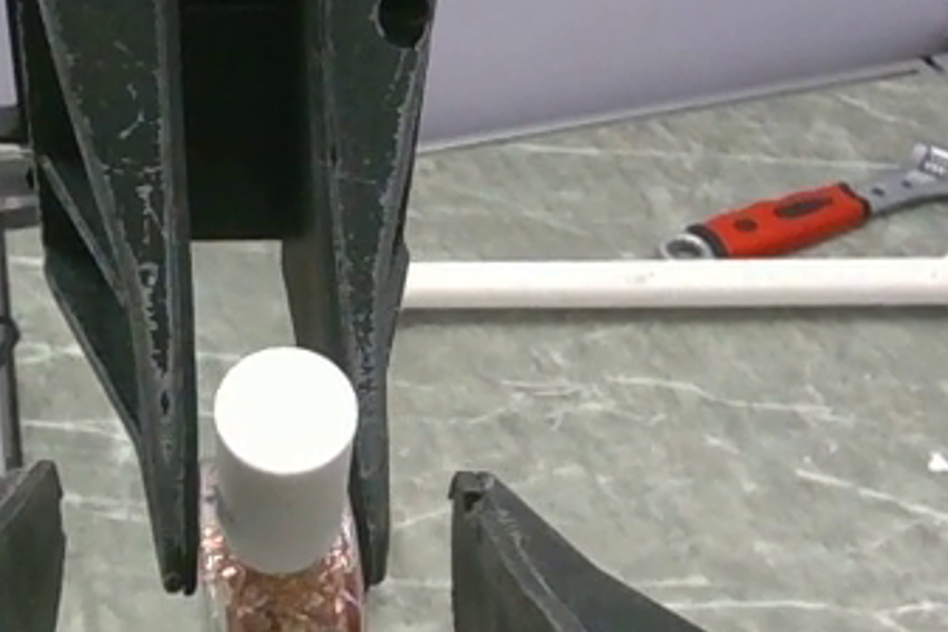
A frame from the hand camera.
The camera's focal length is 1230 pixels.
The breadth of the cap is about 0.6 in.
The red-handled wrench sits 28.0 in from the camera.
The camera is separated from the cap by 5.3 in.
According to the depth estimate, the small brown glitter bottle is 5.7 in from the camera.
